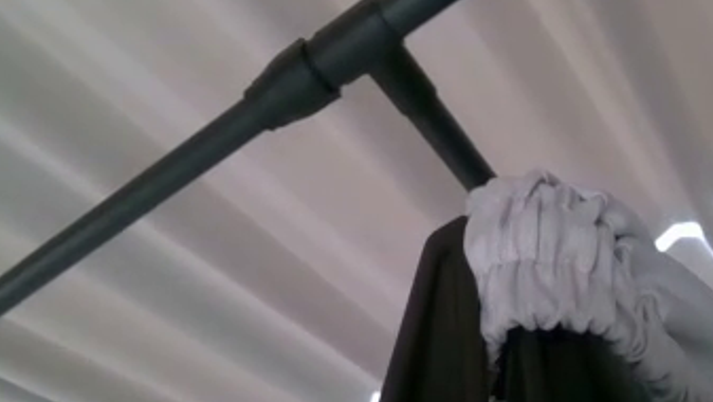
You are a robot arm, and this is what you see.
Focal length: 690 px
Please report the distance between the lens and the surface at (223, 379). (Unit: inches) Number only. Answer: 61.7
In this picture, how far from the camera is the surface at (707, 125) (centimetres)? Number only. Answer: 128.7
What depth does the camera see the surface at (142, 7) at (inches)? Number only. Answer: 40.0
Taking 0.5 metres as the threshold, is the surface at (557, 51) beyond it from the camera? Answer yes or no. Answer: yes
